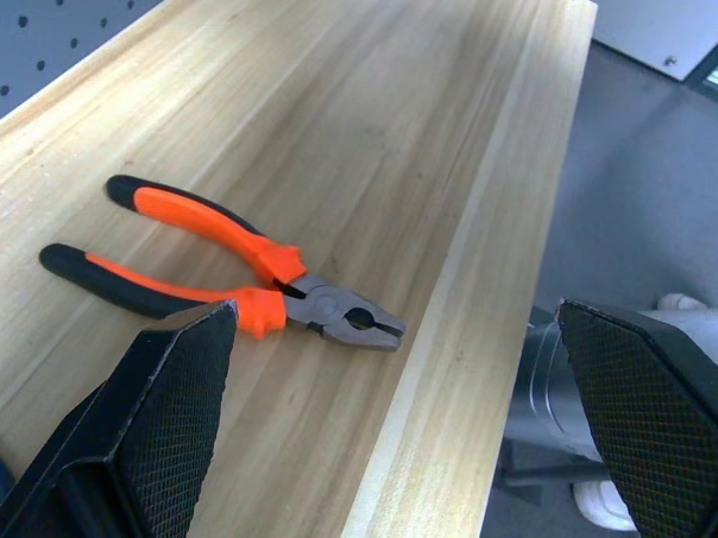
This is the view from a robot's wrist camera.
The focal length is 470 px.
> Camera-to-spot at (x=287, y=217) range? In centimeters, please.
25.4 centimeters
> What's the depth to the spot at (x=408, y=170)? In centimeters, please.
29.4 centimeters
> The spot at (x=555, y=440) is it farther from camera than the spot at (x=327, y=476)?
yes
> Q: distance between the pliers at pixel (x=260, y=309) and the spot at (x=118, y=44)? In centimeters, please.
20.6 centimeters
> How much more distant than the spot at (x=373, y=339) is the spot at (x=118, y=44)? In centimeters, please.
7.0 centimeters
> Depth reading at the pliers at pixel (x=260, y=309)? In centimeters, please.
19.8 centimeters
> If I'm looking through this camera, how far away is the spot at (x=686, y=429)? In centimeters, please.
6.4 centimeters
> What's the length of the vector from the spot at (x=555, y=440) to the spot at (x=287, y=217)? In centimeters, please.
23.6 centimeters
